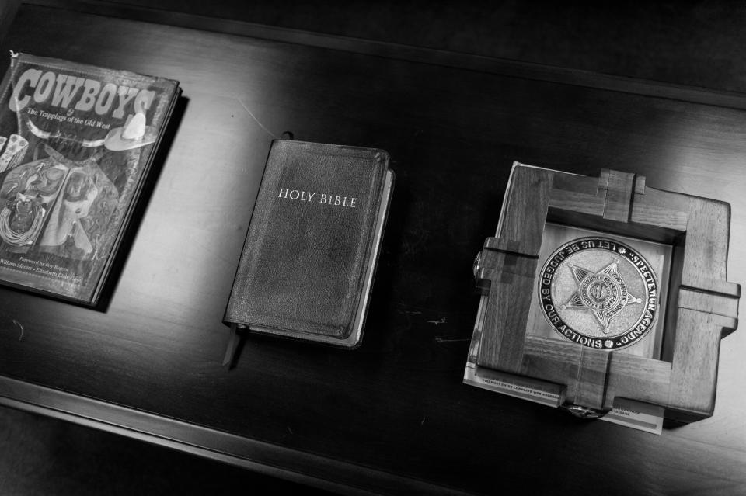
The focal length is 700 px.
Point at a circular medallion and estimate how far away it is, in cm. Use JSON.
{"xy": [599, 293], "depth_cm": 77.4}
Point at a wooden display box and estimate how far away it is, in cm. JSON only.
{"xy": [679, 295], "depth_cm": 74.1}
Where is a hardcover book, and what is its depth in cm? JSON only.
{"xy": [313, 243], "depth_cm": 81.9}
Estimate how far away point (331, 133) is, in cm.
91.8
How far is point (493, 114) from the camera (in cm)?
90.6
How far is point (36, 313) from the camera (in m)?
0.881
